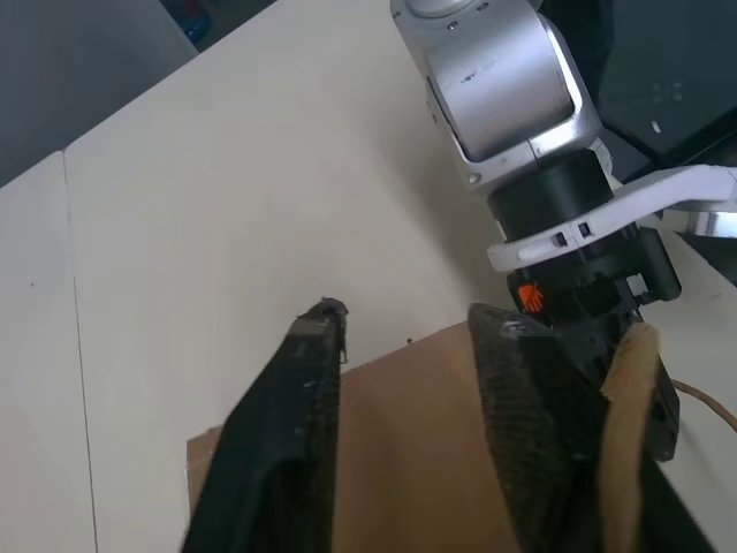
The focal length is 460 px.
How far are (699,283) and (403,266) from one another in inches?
6.30

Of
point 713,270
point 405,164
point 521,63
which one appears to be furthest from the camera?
point 405,164

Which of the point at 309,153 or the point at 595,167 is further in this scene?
the point at 309,153

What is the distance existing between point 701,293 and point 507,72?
157 mm

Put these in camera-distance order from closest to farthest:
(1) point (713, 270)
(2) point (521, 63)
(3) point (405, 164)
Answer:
(2) point (521, 63), (1) point (713, 270), (3) point (405, 164)

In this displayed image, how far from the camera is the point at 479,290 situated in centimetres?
26.8

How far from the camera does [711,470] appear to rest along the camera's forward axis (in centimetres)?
19.7

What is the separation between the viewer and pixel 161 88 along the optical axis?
1.569ft

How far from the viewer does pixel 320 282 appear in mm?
307

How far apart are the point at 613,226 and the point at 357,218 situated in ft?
0.61

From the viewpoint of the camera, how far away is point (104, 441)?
1.035ft

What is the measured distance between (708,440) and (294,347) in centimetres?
21.6

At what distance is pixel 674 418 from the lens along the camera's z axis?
0.18m

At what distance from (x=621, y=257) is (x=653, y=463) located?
0.12 meters

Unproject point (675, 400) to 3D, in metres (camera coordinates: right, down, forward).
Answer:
(0.125, 0.050, 0.184)

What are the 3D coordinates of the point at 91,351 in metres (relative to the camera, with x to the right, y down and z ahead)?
(-0.221, 0.058, 0.356)

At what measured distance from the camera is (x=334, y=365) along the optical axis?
78 mm

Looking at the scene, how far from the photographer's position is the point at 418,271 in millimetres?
287

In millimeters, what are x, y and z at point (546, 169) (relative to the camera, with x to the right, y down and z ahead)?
(67, -41, 172)

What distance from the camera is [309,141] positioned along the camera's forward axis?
368 mm

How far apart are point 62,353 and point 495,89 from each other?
382 mm

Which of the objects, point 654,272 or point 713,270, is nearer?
point 654,272

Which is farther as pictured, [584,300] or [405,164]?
[405,164]
